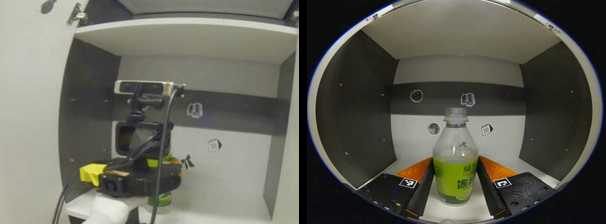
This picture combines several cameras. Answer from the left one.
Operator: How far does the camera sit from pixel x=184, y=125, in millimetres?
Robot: Close to 688 mm.
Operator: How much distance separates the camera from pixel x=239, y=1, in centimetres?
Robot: Roughly 54.6 cm from the viewpoint.
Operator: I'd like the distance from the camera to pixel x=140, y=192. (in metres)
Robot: It's roughly 0.300 m from the lens.
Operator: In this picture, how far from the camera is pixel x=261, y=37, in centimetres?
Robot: Close to 40.4 cm.
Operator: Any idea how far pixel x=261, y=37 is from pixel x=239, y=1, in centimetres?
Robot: About 23.4 cm.
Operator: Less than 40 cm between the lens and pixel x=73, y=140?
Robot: no
